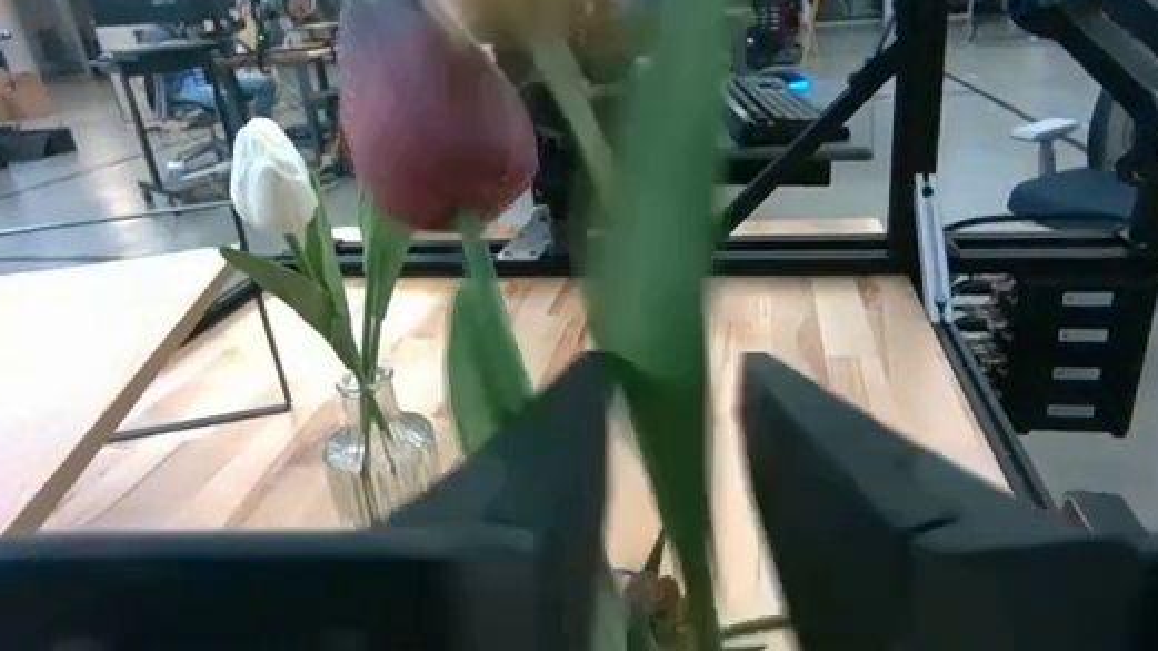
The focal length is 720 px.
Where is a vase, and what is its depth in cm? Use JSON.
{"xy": [378, 461], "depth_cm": 38.9}
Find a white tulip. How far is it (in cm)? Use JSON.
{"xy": [272, 185], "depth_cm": 28.8}
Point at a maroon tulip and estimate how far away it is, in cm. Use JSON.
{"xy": [438, 136], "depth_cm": 12.4}
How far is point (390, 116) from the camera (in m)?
0.125
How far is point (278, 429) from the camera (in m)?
0.580
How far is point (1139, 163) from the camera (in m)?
0.696
